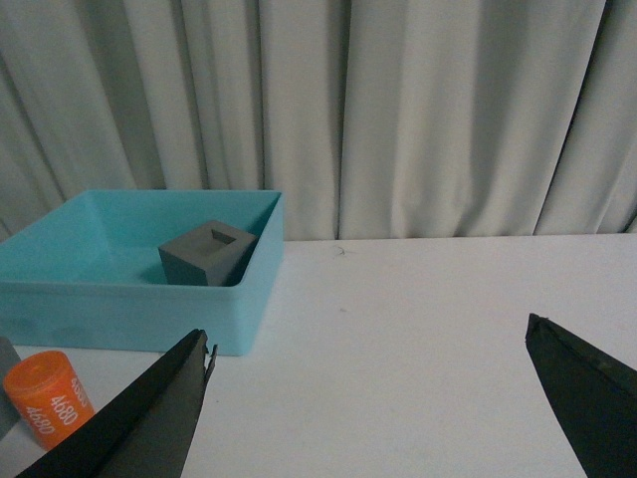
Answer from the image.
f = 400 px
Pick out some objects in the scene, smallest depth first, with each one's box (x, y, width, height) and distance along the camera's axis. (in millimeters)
- orange cylinder: [3, 351, 92, 99]; 318 mm
- dark gray block: [0, 337, 20, 102]; 358 mm
- dark gray block: [159, 221, 99, 65]; 479 mm

